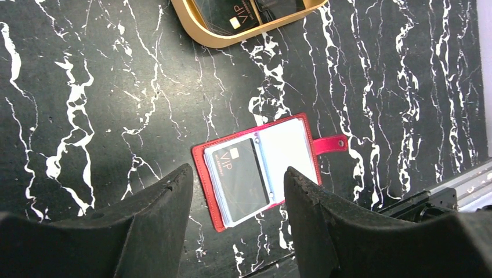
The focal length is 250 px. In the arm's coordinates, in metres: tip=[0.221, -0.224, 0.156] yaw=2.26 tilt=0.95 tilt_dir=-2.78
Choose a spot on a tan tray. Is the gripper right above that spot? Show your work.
Tan tray: at (214, 40)
Where the gripper would land: (186, 157)
Offset right in the picture ~ 0.020 m
Offset up in the picture ~ 0.120 m
Picture right, in the arm's axes = (cos(yaw), sin(yaw)) = (cos(2.26), sin(2.26)) = (-0.636, 0.772)
Picture up, in the arm's axes = (-sin(yaw), cos(yaw)) = (-0.772, -0.636)
Move = offset right * picture right + offset up * picture up = 0.020 * (-0.636, 0.772) + 0.120 * (-0.772, -0.636) = (-0.105, -0.061) m
Target = tip + move = (0.221, -0.224) + (-0.105, -0.061) = (0.116, -0.285) m
Length of the move = sqrt((-0.105)**2 + (-0.061)**2) = 0.121 m
Lined up (within 0.02 m)? 0.121 >= 0.02, so no
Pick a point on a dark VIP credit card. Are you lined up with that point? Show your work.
Dark VIP credit card: at (230, 17)
Where the gripper would land: (186, 157)
Offset right in the picture ~ 0.041 m
Offset up in the picture ~ 0.155 m
Picture right, in the arm's axes = (cos(yaw), sin(yaw)) = (cos(2.26), sin(2.26)) = (-0.636, 0.772)
Picture up, in the arm's axes = (-sin(yaw), cos(yaw)) = (-0.772, -0.636)
Move = offset right * picture right + offset up * picture up = 0.041 * (-0.636, 0.772) + 0.155 * (-0.772, -0.636) = (-0.146, -0.067) m
Target = tip + move = (0.221, -0.224) + (-0.146, -0.067) = (0.075, -0.291) m
Length of the move = sqrt((-0.146)**2 + (-0.067)**2) = 0.161 m
Lined up (within 0.02 m)? 0.161 >= 0.02, so no
